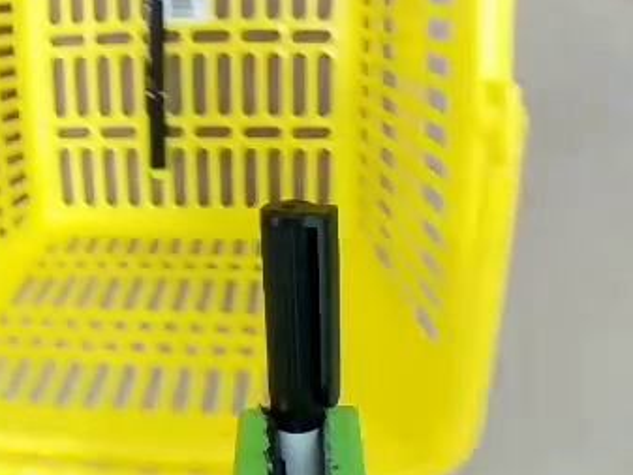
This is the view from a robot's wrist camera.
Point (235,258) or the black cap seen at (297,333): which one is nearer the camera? The black cap seen at (297,333).
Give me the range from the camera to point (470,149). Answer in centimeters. 20.0 cm.
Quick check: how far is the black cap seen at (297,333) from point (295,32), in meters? 0.263 m.
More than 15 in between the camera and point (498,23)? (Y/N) N.
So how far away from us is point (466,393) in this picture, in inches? 8.7 in.
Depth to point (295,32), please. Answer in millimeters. 362 mm.
